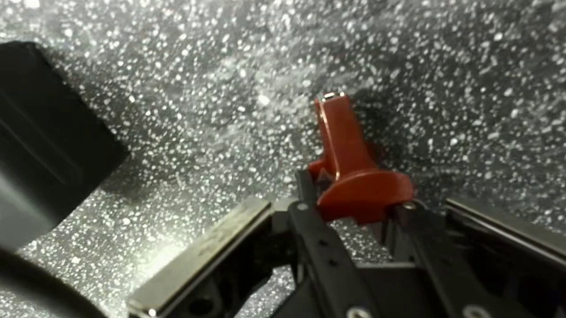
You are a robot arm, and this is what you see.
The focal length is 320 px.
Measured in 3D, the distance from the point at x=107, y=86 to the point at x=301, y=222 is 4.6 in.
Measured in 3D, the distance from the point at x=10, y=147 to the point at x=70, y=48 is 2.2 in.
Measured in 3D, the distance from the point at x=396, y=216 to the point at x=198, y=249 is 2.8 in.
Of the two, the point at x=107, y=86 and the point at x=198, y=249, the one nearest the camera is the point at x=198, y=249.
